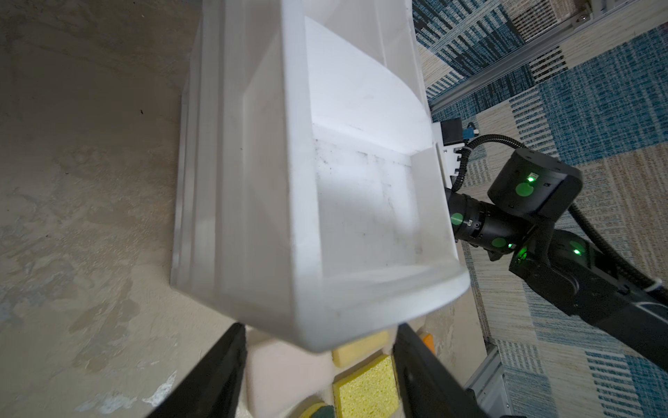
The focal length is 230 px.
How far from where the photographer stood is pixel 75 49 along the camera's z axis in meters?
0.249

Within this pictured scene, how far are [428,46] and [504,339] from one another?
784 millimetres

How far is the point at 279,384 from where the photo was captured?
0.288 meters

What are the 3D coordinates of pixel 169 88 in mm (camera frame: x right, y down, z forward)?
(-195, -135, 297)

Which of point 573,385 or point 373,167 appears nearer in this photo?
point 373,167

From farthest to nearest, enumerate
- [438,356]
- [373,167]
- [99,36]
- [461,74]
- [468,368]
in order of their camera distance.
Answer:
[461,74]
[468,368]
[438,356]
[99,36]
[373,167]

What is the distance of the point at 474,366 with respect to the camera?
584 millimetres

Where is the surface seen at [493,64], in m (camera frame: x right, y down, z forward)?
(0.483, -0.368, 0.661)

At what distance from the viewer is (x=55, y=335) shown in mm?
201

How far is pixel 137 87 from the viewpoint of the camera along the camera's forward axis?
10.88 inches

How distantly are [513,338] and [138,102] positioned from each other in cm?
97.4

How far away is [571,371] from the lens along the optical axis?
1.888 feet

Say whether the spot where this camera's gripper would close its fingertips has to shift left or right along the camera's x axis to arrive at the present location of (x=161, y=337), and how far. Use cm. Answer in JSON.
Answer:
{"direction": "left", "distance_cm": 16.7}

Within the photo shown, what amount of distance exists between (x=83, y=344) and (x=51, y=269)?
0.069 meters

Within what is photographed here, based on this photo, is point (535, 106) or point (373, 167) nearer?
point (373, 167)

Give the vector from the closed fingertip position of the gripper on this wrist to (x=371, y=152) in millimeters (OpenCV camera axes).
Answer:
(31, -81, 58)

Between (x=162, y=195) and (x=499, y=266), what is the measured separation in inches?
33.10

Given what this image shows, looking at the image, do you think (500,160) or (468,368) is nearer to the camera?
(468,368)

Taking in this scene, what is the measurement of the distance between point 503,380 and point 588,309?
1.973 ft

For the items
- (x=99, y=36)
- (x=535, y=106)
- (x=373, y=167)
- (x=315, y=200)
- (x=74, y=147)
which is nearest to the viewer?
(x=315, y=200)

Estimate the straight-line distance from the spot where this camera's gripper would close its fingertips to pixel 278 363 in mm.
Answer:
245

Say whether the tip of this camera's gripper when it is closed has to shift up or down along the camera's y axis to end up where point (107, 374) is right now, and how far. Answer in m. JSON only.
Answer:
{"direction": "down", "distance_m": 0.097}

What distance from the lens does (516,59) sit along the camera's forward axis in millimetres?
629

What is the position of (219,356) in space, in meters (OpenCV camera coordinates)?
(-0.033, 0.046, 0.074)

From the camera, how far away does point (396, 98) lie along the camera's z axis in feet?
0.483

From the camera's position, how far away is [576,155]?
559 mm

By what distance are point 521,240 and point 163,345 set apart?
0.433 meters
